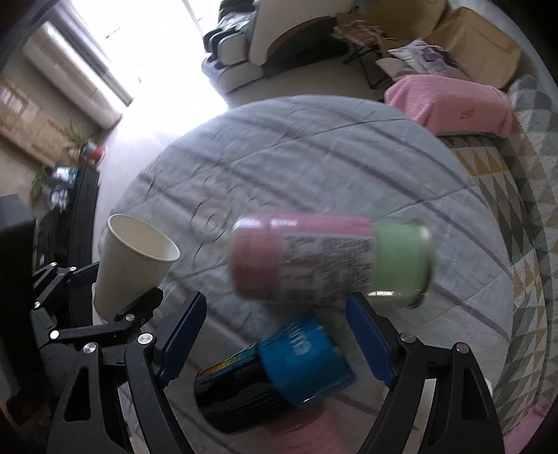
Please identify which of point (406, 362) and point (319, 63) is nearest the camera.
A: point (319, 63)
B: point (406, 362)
B
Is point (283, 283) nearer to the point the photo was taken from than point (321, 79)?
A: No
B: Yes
B
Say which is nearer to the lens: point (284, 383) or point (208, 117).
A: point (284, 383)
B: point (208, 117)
A
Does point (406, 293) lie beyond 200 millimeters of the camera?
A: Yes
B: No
B
